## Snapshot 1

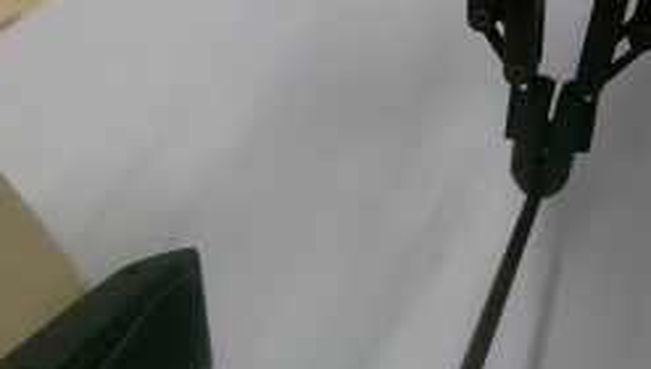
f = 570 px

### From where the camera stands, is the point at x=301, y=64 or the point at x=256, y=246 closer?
point at x=256, y=246

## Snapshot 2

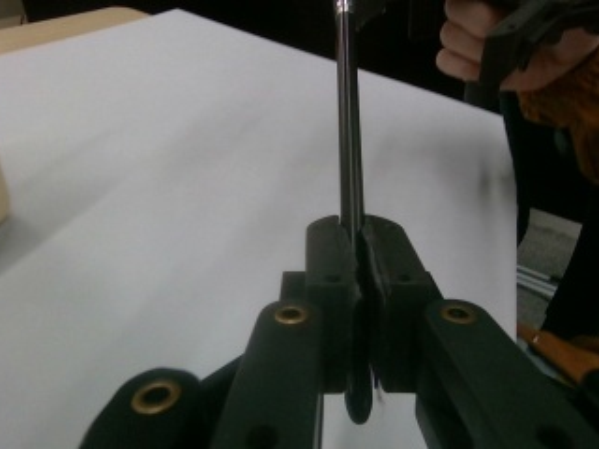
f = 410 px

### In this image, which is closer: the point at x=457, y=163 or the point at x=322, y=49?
point at x=457, y=163

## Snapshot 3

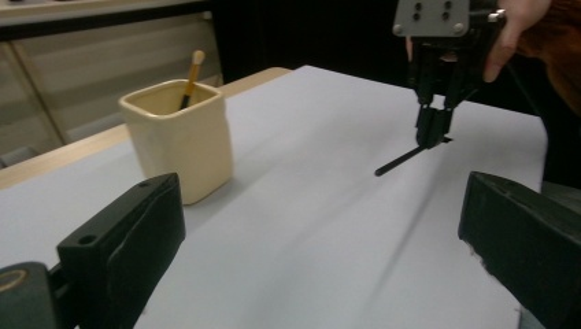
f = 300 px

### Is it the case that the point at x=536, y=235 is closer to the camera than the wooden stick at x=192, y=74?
Yes.

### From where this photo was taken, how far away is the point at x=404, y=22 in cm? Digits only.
23.3

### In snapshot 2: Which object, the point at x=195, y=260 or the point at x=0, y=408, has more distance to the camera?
point at x=195, y=260

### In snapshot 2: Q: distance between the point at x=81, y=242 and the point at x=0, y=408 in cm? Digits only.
9.8

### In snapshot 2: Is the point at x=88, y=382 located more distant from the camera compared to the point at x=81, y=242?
No.

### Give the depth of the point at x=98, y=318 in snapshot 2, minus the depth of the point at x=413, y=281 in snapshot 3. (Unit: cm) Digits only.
-4.4

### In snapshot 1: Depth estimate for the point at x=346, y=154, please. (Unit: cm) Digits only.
32.5

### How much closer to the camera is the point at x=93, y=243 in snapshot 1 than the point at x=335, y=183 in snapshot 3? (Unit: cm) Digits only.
5.9

